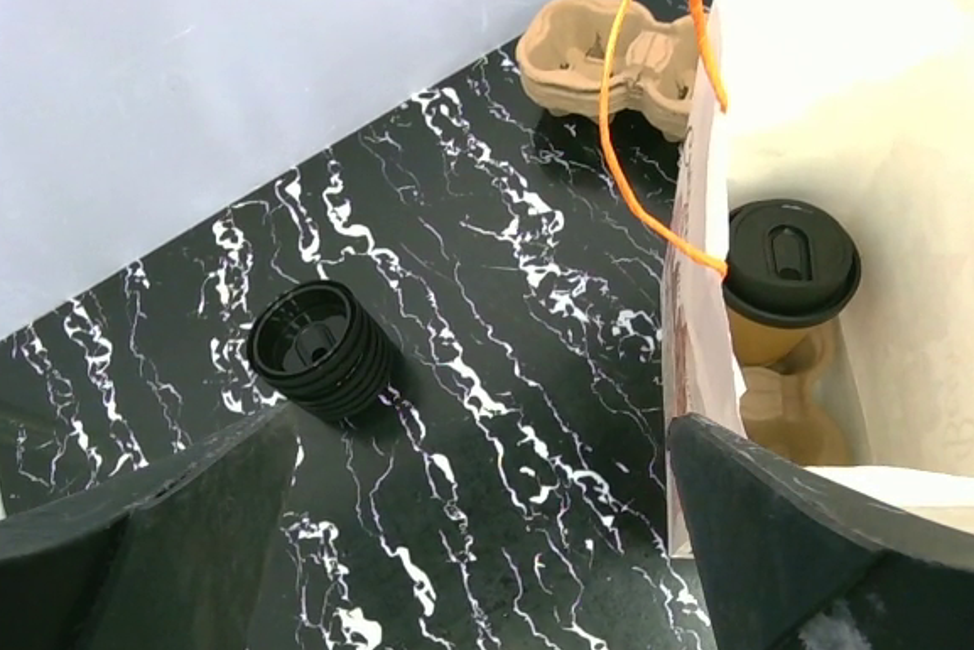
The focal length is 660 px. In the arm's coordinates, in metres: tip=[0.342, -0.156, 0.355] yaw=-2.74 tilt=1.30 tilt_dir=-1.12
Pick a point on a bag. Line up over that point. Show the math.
Bag: pixel (876, 81)
Spot straight below the gripper: (573, 572)
Gap right in the image ≈ 0.167 m
Gap up in the image ≈ 0.199 m
Image right, in the arm's axes = (cos(yaw), sin(yaw)) = (cos(-2.74), sin(-2.74)) = (-0.920, -0.391)
Image up, in the arm's axes = (-sin(yaw), cos(yaw)) = (0.391, -0.920)
Move = gap right × image right + gap up × image up = 0.167 × (-0.920, -0.391) + 0.199 × (0.391, -0.920) = (-0.076, -0.248) m
Goal = tip + move = (0.342, -0.156) + (-0.076, -0.248) = (0.266, -0.404) m
Length of the move = √((-0.076)² + (-0.248)²) = 0.259 m
Lined up already (within 0.02 m)? 0.259 ≥ 0.02, so no
